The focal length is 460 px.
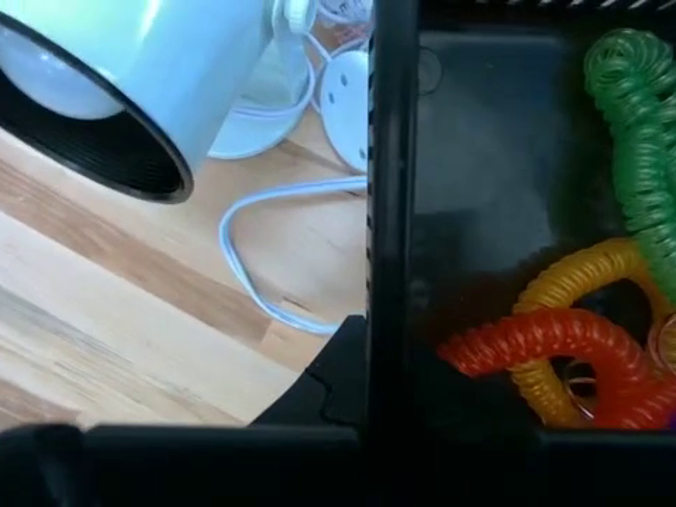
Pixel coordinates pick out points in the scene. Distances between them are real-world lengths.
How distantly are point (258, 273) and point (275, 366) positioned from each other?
0.200 feet

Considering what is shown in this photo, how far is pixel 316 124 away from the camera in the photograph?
30.2 centimetres

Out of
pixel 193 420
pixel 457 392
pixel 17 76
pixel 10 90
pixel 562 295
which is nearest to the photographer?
pixel 457 392

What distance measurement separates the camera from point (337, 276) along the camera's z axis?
11.69 inches

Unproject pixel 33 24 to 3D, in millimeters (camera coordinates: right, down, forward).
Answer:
(-84, -63, 122)

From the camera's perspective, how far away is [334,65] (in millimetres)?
258

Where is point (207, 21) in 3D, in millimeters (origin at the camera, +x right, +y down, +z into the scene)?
(-45, -80, 157)

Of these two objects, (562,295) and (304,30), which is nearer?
(562,295)

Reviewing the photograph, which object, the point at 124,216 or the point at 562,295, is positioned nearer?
the point at 562,295

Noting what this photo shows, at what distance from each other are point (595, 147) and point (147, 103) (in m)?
0.14

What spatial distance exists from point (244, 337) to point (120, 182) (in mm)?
126

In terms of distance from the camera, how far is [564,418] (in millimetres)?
135

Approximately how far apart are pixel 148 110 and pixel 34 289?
0.742 ft

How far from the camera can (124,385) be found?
29.6cm

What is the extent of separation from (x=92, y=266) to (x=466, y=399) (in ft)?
0.98

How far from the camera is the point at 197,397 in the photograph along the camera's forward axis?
0.29 m

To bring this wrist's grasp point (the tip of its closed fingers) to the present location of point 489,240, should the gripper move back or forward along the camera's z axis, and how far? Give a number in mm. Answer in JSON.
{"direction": "forward", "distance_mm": 33}

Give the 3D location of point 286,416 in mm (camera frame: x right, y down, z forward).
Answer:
(-7, 22, 60)

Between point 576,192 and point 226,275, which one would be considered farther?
point 226,275

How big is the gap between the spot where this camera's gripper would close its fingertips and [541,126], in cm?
9.0

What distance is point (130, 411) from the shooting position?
29.5 cm

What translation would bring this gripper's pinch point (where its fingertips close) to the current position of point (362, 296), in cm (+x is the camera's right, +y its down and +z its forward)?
(0.8, 0.9, 18.6)

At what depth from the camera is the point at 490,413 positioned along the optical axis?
62mm

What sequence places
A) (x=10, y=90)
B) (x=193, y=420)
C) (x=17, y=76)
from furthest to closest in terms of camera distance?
(x=193, y=420), (x=10, y=90), (x=17, y=76)

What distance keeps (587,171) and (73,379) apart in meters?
0.32

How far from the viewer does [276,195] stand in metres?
0.29

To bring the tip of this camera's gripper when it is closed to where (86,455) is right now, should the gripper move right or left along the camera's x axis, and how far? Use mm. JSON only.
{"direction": "left", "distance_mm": 27}
